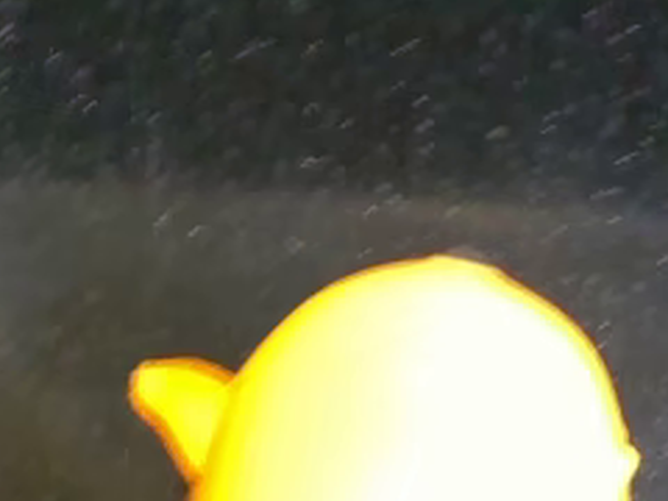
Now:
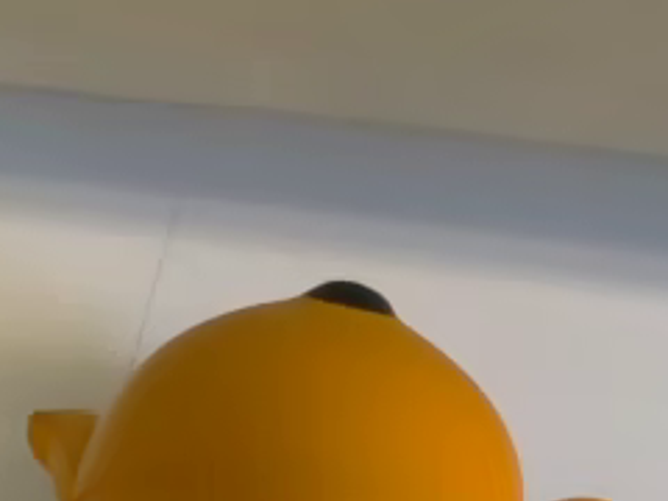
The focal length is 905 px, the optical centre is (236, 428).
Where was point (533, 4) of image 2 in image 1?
out of view
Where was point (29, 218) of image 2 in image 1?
out of view
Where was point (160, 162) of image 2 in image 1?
out of view
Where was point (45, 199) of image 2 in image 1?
out of view
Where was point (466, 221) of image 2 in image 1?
out of view
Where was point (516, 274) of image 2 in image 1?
out of view
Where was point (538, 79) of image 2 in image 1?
out of view
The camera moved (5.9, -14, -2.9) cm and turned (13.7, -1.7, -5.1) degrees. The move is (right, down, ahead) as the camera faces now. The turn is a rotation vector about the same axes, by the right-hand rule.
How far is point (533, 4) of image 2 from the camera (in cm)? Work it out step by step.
Same point in image 1: out of view, so can't triangulate
Estimated depth ≈ 27.8 cm
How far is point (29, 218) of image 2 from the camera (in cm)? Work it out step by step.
Same point in image 1: out of view, so can't triangulate
Estimated depth ≈ 31.6 cm
